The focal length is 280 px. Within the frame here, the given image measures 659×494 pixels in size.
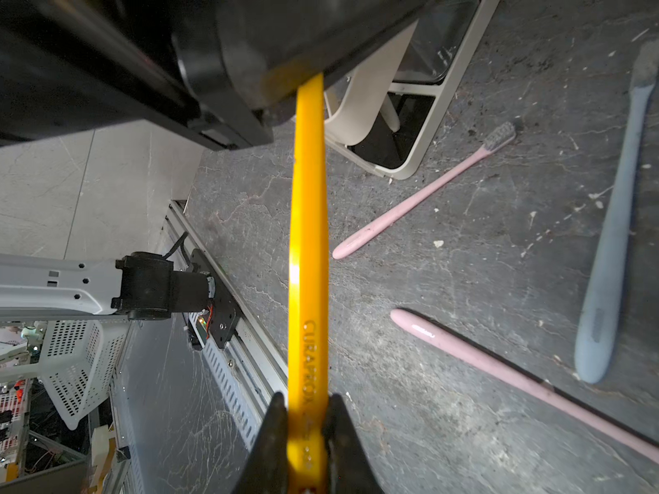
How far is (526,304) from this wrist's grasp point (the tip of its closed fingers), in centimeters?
17.6

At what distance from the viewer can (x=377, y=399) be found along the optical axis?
0.843 feet

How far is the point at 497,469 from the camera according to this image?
0.646 ft

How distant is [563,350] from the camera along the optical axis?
0.185m

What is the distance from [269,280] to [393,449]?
228 mm

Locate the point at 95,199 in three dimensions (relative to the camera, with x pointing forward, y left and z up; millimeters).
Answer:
(567, 506, 95)

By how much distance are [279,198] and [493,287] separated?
0.911ft

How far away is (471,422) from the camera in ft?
0.689

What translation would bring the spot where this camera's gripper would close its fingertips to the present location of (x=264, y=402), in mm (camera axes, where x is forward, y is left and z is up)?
(254, 79, -135)

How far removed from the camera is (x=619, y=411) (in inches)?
6.59

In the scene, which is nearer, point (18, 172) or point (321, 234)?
point (321, 234)

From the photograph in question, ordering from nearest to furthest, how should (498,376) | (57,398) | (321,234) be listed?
(321,234)
(498,376)
(57,398)

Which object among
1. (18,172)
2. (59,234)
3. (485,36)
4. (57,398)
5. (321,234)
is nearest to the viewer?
(321,234)

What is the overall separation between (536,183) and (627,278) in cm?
7.3

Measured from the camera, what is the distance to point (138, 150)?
574 mm

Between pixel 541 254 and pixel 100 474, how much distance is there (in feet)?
3.682

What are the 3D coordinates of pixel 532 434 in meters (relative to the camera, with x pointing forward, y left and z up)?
(0.188, -0.131, -0.114)

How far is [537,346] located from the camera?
0.193 m

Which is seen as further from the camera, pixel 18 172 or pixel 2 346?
pixel 2 346

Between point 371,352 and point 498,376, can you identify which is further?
point 371,352

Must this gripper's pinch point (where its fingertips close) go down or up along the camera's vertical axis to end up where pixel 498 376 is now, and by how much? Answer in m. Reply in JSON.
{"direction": "down", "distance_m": 0.033}

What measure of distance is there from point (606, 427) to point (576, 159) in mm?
153

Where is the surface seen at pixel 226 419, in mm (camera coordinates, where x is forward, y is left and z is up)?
(391, 150, -233)

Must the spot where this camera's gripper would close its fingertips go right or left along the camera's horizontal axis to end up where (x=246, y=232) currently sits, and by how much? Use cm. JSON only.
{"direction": "left", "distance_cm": 12.8}

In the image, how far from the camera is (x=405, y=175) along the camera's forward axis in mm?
263

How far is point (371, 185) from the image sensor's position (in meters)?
0.295

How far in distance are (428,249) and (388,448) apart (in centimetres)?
19.7
